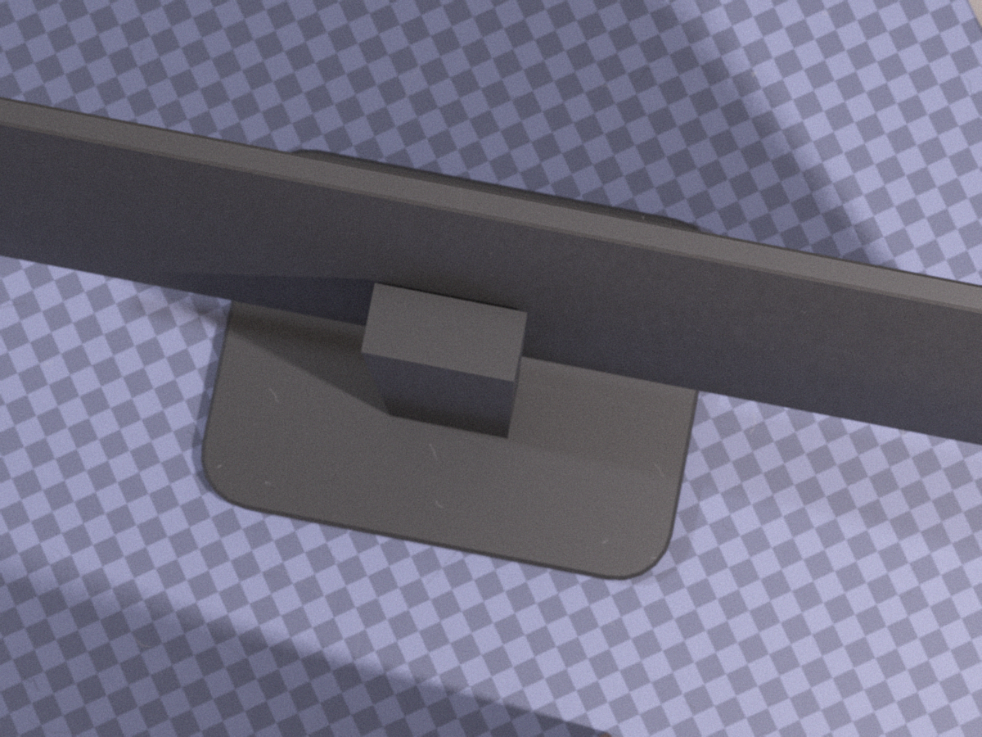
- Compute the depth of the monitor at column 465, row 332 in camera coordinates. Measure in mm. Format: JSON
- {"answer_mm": 902}
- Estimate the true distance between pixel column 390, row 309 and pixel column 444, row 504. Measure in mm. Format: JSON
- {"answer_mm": 276}
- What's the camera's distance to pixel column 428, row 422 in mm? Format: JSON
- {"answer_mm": 1167}
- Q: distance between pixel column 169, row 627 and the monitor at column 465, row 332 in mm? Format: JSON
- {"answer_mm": 329}
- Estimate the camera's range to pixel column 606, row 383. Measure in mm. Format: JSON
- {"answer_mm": 1171}
